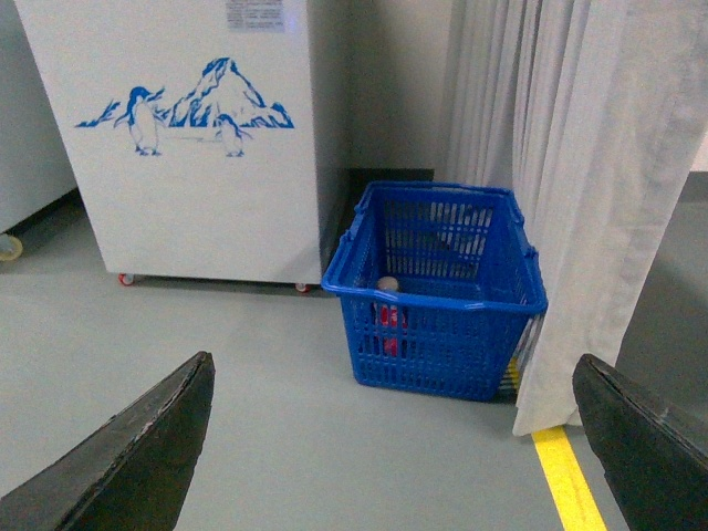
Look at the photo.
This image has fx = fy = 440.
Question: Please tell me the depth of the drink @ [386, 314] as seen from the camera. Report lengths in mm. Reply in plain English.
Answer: The range from the camera to the drink @ [386, 314] is 708 mm.

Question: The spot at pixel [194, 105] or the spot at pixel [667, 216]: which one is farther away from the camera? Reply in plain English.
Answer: In this photo, of the spot at pixel [194, 105] and the spot at pixel [667, 216], the more distant one is the spot at pixel [194, 105].

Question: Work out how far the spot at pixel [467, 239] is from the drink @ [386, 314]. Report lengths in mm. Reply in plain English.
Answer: The distance of the spot at pixel [467, 239] from the drink @ [386, 314] is about 367 mm.

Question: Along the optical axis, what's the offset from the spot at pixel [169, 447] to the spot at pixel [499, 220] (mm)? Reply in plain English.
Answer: The spot at pixel [499, 220] is farther from the camera than the spot at pixel [169, 447] by 829 mm.

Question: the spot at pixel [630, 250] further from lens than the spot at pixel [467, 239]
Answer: nope

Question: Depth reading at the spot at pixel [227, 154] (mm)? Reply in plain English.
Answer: Looking through the camera, the spot at pixel [227, 154] is about 818 mm away.

